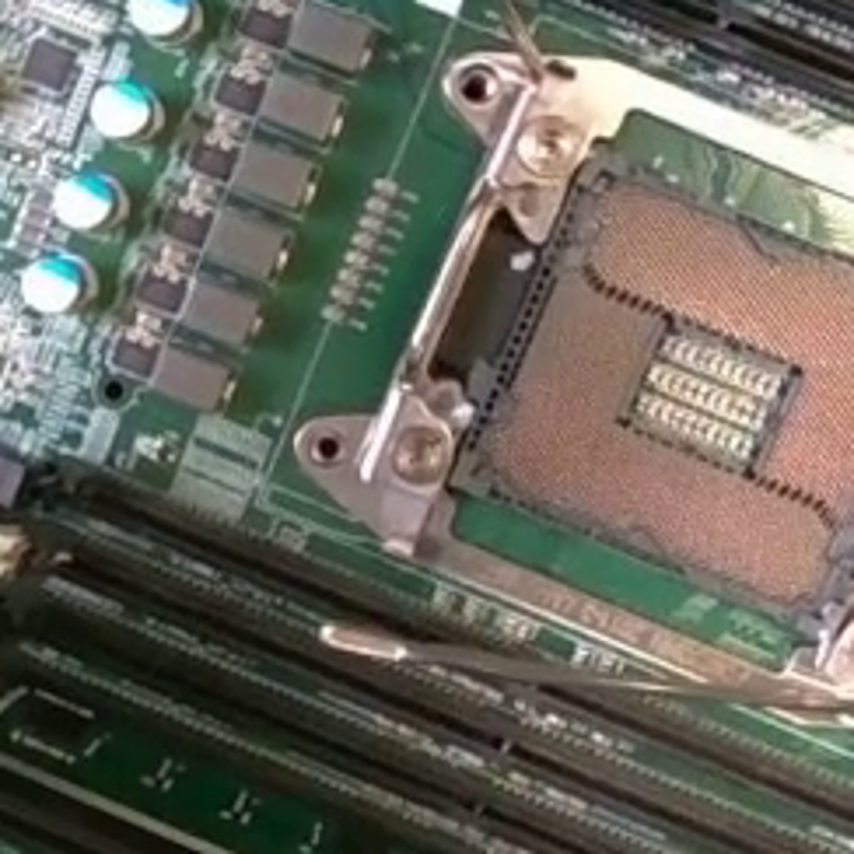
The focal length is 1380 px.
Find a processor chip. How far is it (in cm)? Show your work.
Location: (715, 386)
Opposite edges: (647, 558), (777, 233)
Apparent size = √((777 − 647)² + (558 − 233)²) = 350 px
Physical size ≈ 4.9 cm
Distance from the camera = focal length × physical size ÷ apparent size = 1380 × 4.9 ÷ 350 = 19.3 cm
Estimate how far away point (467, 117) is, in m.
0.195
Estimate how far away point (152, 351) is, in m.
0.204
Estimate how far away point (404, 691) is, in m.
0.201
